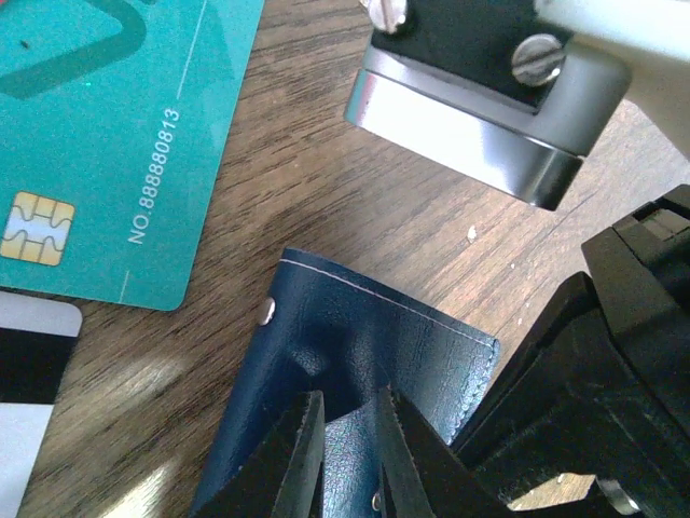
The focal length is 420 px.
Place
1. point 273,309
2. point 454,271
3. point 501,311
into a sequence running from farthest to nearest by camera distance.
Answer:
1. point 501,311
2. point 454,271
3. point 273,309

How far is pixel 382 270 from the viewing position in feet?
0.422

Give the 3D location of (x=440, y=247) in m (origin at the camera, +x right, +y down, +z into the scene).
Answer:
(0.031, -0.005, 0.146)

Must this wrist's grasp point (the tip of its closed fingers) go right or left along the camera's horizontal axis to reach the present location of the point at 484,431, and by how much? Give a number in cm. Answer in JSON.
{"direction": "right", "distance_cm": 2.6}

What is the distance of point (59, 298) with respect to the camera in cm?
7.6

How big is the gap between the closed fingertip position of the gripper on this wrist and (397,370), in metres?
0.021

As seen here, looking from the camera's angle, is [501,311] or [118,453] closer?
[118,453]

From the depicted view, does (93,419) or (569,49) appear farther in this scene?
(93,419)

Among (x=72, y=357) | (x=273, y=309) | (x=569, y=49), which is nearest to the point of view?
(x=569, y=49)

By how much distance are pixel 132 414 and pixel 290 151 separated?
0.068 m

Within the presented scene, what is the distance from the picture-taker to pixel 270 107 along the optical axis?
0.098 m

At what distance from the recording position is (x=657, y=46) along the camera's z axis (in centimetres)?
4.9

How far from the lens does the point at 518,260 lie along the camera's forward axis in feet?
0.598

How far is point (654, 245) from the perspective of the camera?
7.8cm

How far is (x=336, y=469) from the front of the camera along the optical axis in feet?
0.338

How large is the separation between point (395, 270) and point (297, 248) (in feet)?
0.124

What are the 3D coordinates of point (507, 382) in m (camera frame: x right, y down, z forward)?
(0.034, 0.026, 0.090)

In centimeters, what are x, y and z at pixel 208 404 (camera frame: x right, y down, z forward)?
(-3.2, 3.3, 9.7)

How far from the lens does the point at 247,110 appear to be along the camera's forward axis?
0.095m

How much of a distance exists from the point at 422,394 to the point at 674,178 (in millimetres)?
334

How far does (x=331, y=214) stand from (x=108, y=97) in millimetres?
57

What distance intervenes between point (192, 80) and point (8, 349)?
0.060 m

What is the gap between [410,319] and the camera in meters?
0.113

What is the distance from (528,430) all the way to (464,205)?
0.326 feet

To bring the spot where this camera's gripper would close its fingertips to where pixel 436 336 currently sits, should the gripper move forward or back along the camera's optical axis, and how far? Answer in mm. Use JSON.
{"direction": "forward", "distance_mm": 23}

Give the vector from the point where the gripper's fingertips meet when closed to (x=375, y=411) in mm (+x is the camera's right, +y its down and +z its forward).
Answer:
(6, 2, 9)
